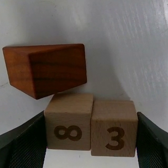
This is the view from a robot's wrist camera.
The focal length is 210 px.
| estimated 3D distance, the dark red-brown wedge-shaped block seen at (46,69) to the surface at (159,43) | 7.9 centimeters |
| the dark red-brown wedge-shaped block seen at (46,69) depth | 13.1 centimeters |
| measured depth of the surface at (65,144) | 13.7 centimeters |
